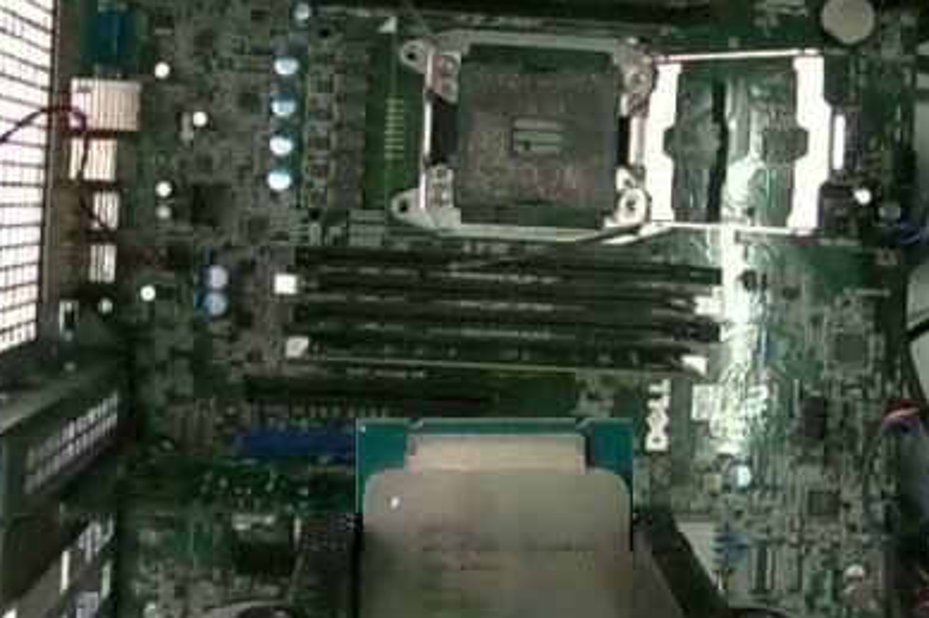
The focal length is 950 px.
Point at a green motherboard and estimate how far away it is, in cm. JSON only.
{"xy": [476, 151], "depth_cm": 34.5}
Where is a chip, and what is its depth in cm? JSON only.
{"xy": [533, 127], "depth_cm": 34.7}
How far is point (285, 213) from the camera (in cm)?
34.4
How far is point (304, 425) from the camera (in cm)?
34.2
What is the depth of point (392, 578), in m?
0.150
